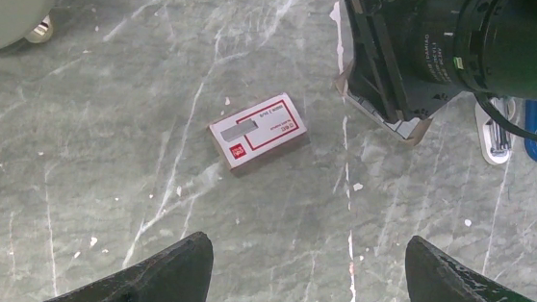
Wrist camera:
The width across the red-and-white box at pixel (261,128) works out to 4 centimetres.
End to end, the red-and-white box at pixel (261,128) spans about 7 centimetres.
